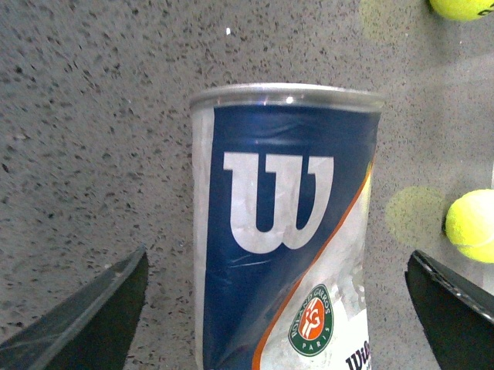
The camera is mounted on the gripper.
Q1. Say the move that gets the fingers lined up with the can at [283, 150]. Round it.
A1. Right by 0 cm, up by 3 cm.

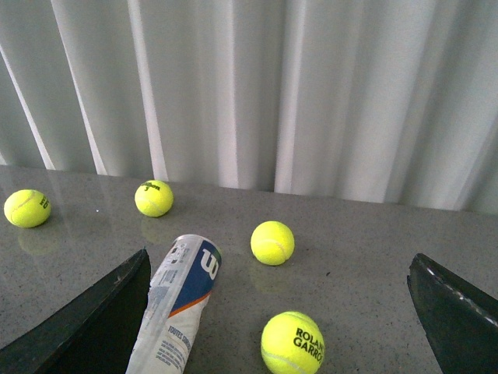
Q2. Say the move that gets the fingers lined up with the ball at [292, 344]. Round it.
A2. Right by 4 cm, down by 23 cm.

